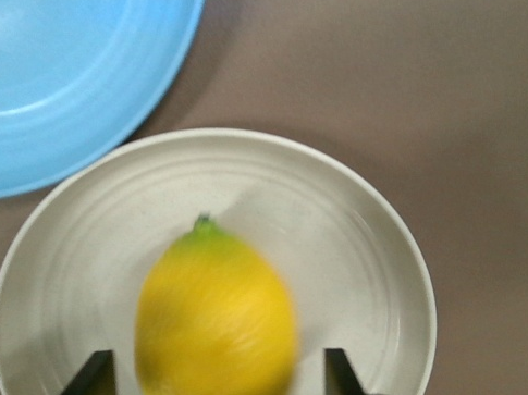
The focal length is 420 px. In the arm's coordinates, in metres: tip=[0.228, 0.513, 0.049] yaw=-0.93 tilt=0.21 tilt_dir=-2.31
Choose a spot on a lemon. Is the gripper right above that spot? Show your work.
Lemon: at (215, 335)
Spot straight below the gripper: (221, 360)
Error right in the image ≈ -0.002 m
Error up in the image ≈ 0.013 m
Image right, in the arm's axes = (cos(yaw), sin(yaw)) = (cos(-0.93), sin(-0.93)) = (0.598, -0.802)
Image up, in the arm's axes = (-sin(yaw), cos(yaw)) = (0.802, 0.598)
Move = error right × image right + error up × image up = -0.002 × (0.598, -0.802) + 0.013 × (0.802, 0.598) = (0.009, 0.009) m
Goal = tip + move = (0.228, 0.513) + (0.009, 0.009) = (0.237, 0.522) m
Distance to move = √(0.009² + 0.009²) = 0.013 m
Lined up (within 0.02 m)? 0.013 < 0.02, so yes
